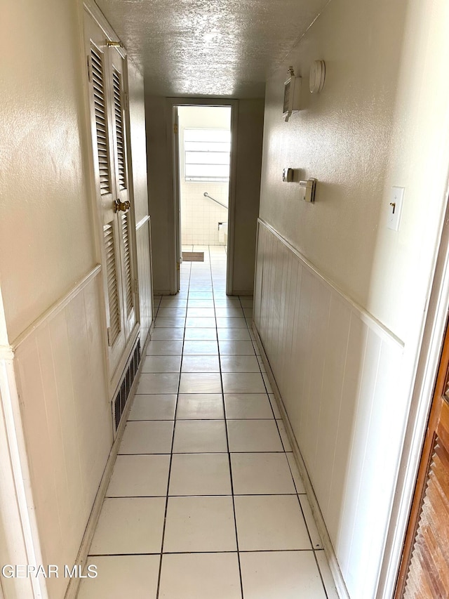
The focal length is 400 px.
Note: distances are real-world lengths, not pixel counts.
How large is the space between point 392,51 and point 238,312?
9.91ft

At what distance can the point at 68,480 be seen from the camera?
1298 mm

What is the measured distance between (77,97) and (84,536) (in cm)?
158

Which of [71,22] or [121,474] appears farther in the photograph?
[121,474]

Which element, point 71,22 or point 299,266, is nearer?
point 71,22

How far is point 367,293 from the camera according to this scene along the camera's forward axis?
3.92 ft

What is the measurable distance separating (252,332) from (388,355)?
2455 millimetres

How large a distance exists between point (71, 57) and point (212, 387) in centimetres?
191

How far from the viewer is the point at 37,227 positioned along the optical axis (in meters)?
1.09

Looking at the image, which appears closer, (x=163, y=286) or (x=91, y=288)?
(x=91, y=288)

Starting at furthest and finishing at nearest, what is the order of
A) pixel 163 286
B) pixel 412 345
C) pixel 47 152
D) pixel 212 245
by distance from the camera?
pixel 212 245 > pixel 163 286 > pixel 47 152 > pixel 412 345

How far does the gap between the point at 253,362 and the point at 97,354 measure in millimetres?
1487

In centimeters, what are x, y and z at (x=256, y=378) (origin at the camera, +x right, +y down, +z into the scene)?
(22, 54, 273)

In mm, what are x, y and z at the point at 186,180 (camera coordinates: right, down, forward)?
(-654, -2040, 6879)

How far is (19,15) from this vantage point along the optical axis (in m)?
0.97

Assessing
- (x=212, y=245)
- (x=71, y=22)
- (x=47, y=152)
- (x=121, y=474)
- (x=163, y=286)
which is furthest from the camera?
(x=212, y=245)

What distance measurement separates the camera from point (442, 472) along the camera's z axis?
2.89 ft

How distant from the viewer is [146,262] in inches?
126

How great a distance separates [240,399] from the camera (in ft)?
8.11

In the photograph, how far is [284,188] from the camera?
2359 millimetres

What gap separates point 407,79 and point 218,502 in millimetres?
1643

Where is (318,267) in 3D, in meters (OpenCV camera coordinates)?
(0.39, -0.13, 1.68)

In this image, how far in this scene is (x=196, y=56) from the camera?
2426 millimetres
